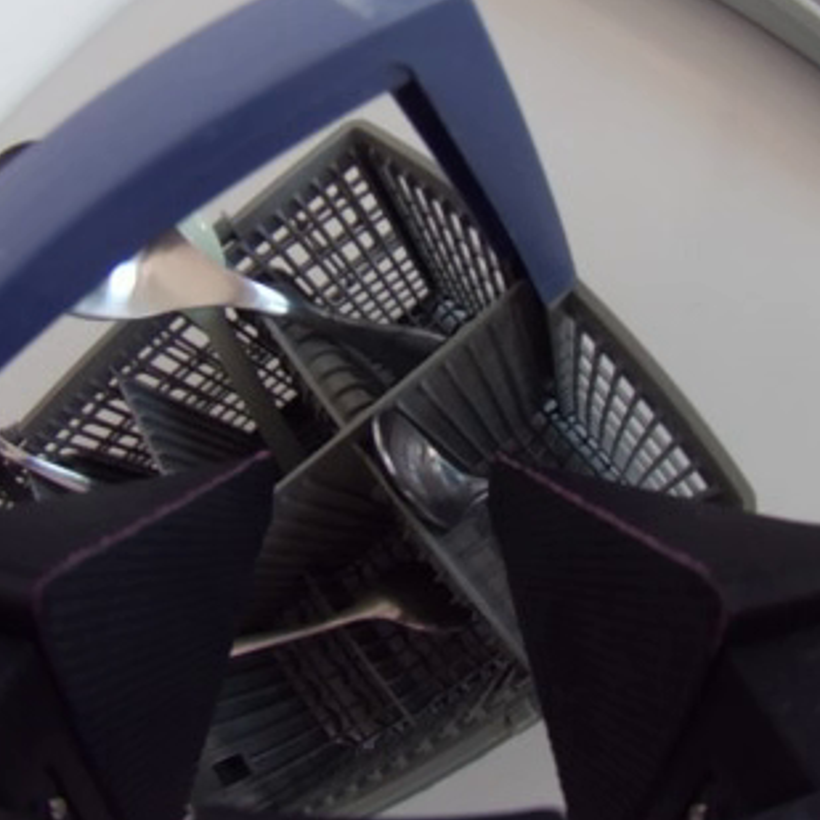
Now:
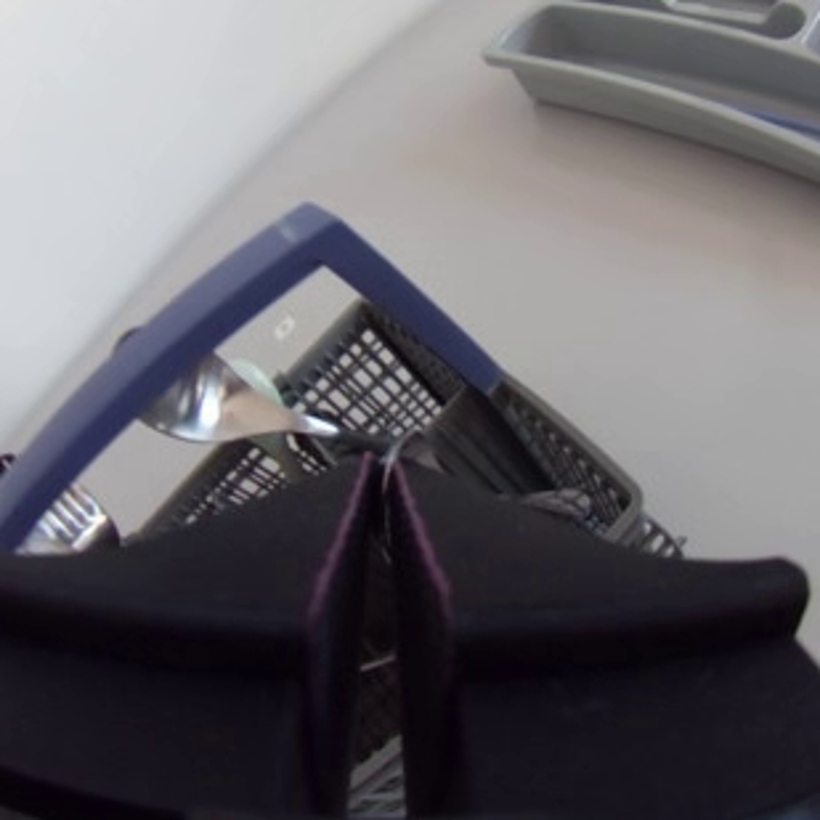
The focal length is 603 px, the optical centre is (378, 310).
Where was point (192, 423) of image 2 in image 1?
[102, 295]
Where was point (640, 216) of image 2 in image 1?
[686, 87]
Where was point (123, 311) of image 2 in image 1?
[32, 99]
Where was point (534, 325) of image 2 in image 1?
hidden
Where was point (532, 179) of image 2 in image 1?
[554, 9]
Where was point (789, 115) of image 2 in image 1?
out of view
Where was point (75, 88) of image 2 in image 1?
out of view
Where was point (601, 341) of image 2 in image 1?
[627, 224]
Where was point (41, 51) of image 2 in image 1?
out of view
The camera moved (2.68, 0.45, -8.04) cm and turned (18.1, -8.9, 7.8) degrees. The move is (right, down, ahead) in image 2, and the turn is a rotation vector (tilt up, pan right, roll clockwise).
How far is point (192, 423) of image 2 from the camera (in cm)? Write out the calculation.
Match in image 1: (102, 295)
Lens distortion: too large to triangulate
Depth by eye ≈ 21.6 cm
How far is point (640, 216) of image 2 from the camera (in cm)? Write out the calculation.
Match in image 1: (686, 87)
Lens distortion: too large to triangulate
Depth by eye ≈ 35.0 cm
